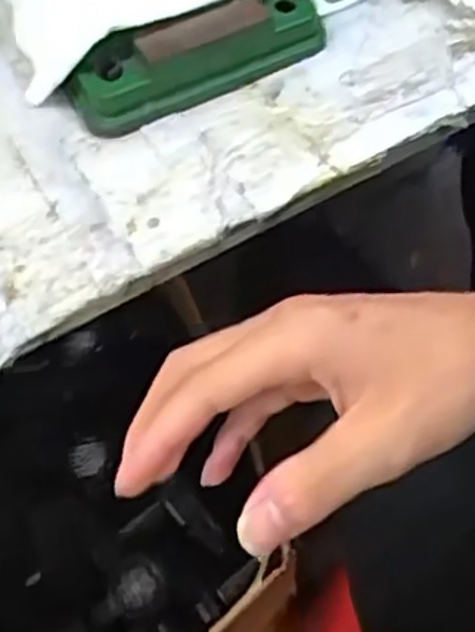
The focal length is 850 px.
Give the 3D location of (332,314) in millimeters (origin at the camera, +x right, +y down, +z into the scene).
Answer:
(35, -1, 308)

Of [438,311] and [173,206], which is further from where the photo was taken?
[173,206]

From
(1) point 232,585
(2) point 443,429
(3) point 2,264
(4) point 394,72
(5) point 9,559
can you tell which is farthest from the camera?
(5) point 9,559

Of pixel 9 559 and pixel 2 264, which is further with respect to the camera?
pixel 9 559

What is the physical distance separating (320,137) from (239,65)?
6.8 centimetres

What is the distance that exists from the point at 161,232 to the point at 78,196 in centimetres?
5.1

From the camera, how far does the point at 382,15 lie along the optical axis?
509 mm

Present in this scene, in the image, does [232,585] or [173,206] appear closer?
[173,206]

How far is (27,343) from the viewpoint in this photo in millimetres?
434

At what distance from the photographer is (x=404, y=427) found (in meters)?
0.30

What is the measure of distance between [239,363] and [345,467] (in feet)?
0.17

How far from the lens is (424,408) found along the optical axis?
303 mm

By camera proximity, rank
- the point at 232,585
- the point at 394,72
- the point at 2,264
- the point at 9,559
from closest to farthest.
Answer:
the point at 2,264
the point at 394,72
the point at 232,585
the point at 9,559

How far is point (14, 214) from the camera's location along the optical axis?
0.44 metres

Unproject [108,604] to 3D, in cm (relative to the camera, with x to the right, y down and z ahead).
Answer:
(-11.6, 25.8, 81.4)

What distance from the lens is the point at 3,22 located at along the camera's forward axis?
1.729ft

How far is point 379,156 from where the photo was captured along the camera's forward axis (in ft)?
1.56

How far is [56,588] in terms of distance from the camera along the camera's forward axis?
0.94m

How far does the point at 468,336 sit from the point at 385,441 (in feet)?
0.17

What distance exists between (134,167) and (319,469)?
23.8cm

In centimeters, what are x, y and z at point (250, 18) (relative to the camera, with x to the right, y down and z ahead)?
(0.7, -17.6, 48.3)

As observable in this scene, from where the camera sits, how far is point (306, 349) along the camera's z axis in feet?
1.00

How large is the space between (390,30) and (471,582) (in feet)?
1.06
